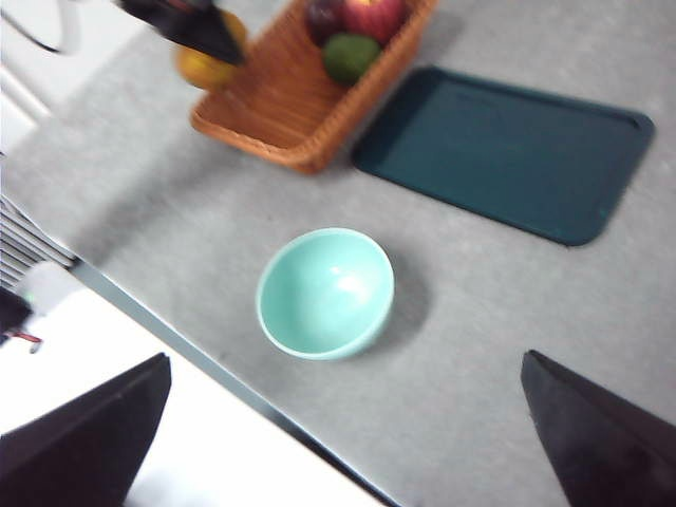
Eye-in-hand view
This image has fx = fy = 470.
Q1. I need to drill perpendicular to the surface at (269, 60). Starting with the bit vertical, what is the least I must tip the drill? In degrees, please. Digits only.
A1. 72

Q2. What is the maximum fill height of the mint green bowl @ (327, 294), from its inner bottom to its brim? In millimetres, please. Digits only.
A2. 54

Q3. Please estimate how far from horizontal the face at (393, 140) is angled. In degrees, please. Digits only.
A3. 0

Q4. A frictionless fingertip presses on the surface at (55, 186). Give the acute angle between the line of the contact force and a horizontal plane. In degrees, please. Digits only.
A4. 90

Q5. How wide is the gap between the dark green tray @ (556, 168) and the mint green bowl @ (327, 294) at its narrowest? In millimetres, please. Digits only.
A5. 93

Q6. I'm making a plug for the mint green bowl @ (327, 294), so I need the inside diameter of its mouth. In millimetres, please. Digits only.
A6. 114

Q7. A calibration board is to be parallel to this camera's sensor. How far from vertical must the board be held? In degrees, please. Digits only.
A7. 56

